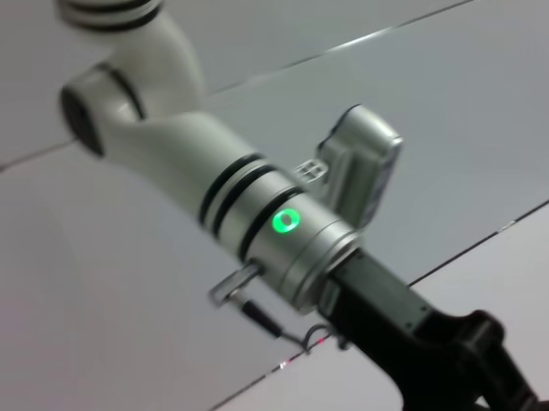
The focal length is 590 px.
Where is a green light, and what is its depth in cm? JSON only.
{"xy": [287, 219], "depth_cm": 23.7}
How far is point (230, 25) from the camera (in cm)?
61.6
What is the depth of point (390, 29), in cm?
71.8
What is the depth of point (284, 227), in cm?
23.6
